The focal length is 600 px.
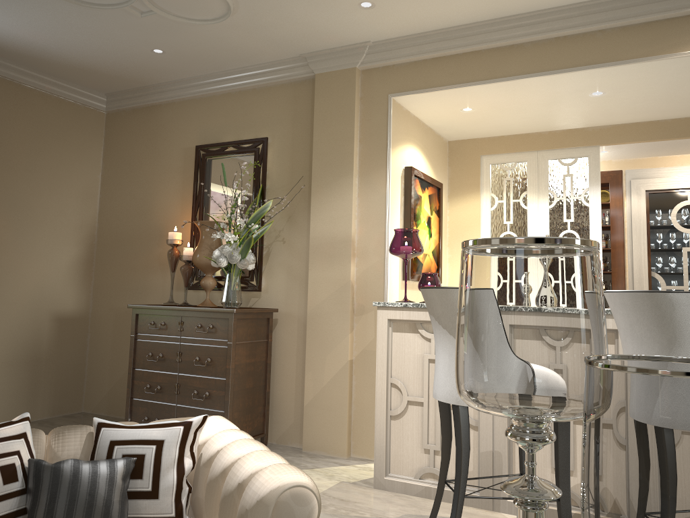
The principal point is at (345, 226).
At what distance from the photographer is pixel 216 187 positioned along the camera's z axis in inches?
159

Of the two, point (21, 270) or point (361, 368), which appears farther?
point (21, 270)

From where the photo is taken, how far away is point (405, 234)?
10.1 feet

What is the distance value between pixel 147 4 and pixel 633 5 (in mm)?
2427

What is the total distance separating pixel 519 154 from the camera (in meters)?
4.21

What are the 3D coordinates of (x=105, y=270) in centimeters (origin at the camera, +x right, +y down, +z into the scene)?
(-179, 32, 445)

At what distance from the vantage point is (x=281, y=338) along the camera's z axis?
3.66 m

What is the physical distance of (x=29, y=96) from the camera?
4084 millimetres

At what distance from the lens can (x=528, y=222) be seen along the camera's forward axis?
162 inches

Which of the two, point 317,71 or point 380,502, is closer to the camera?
point 380,502

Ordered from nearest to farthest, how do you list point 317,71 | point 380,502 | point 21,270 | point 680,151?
point 380,502 → point 317,71 → point 21,270 → point 680,151

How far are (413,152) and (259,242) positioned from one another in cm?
113

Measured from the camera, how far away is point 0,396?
12.6 feet

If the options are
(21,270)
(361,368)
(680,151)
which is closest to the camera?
(361,368)

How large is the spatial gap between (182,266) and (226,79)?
4.26 ft

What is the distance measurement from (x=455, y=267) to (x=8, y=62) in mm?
3333

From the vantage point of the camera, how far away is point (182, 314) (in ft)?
11.4

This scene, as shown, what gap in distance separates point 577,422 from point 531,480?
1.66m

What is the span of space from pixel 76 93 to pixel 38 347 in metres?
1.83

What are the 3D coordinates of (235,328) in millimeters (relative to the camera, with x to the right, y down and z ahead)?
(-607, 560, 3306)

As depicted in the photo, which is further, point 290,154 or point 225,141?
point 225,141

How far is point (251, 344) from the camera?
345 cm

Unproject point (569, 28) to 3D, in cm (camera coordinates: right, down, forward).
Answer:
(114, -101, 303)
